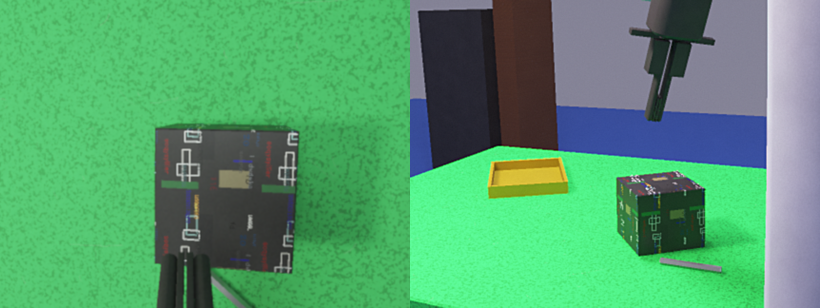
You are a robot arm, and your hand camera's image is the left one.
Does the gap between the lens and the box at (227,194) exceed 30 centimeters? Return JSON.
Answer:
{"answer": false}
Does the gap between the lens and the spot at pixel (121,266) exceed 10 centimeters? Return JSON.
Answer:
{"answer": true}
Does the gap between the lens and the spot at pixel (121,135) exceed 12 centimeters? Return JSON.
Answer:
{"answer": true}
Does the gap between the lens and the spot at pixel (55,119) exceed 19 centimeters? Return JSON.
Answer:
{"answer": true}
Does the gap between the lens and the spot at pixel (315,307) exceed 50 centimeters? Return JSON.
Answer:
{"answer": false}
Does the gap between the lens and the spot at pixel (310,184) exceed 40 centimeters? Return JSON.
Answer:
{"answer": false}
